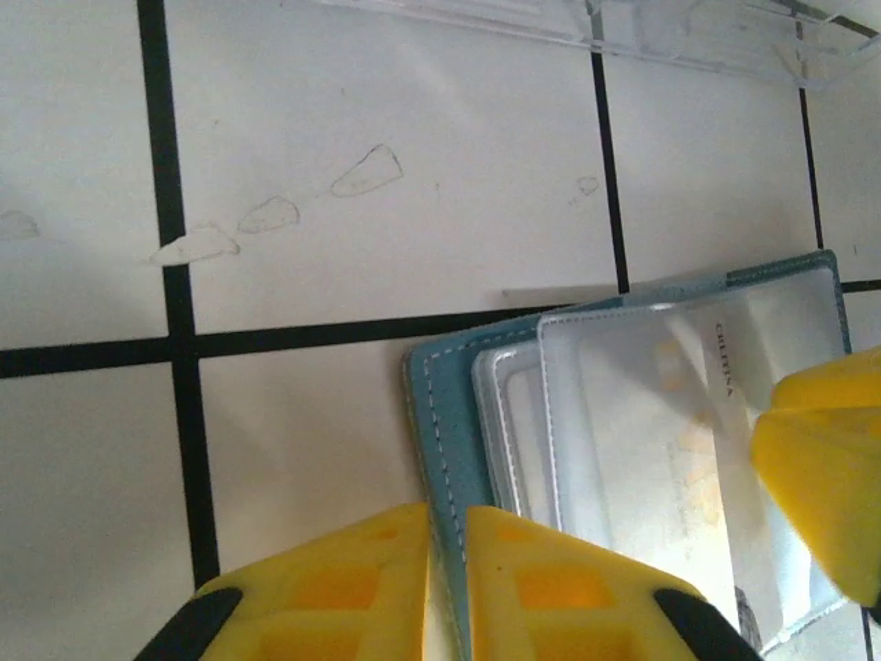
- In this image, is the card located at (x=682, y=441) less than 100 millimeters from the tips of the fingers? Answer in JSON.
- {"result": true}
